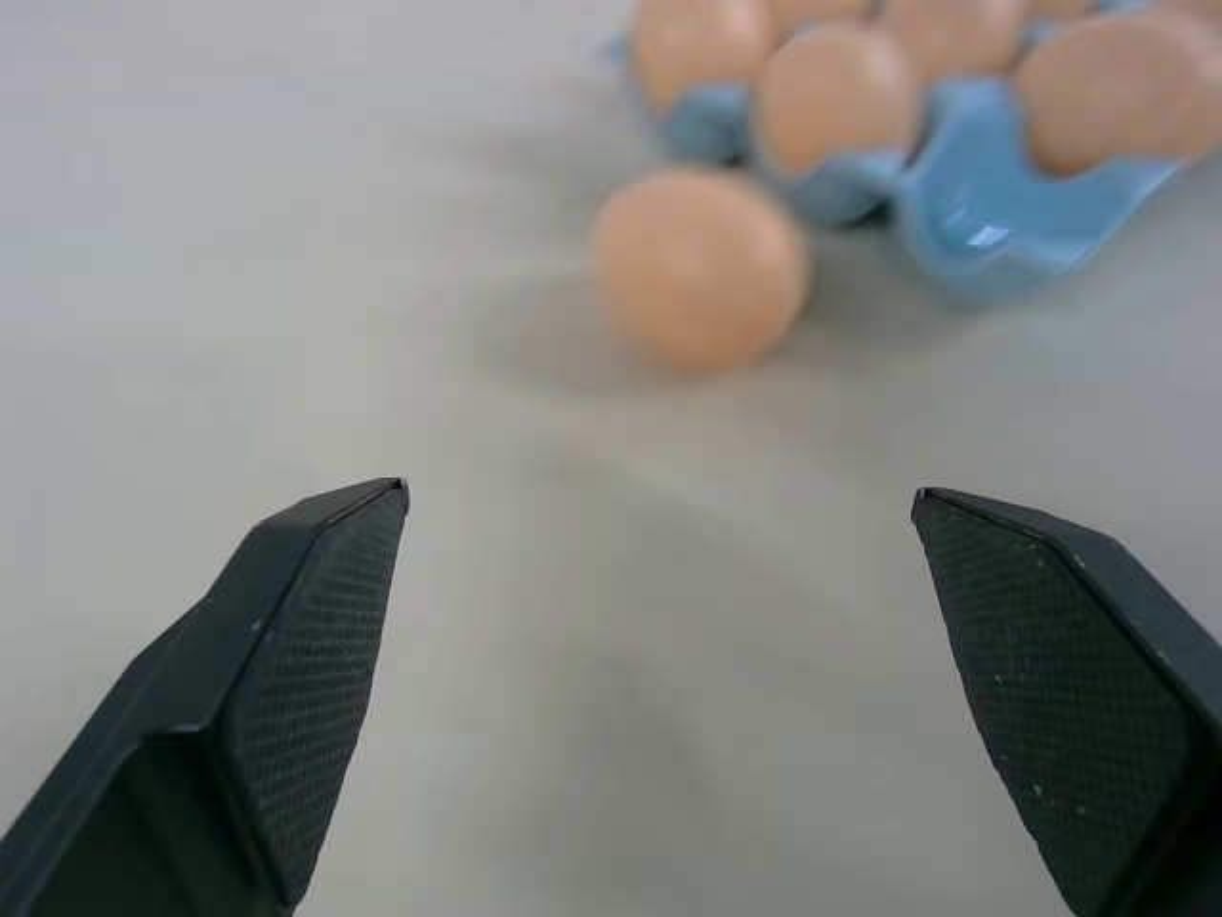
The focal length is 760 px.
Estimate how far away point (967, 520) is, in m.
0.09
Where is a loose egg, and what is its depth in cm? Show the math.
Pixel: (701, 262)
Endpoints: (701, 169), (701, 371)
Size in pixels = 371 - 169 = 202 px
Physical size ~ 4.2 cm
Depth = focal length * physical size / size in pixels = 760 * 4.2 / 202 = 15.8 cm
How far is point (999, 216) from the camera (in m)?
0.18
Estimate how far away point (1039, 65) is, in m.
0.18
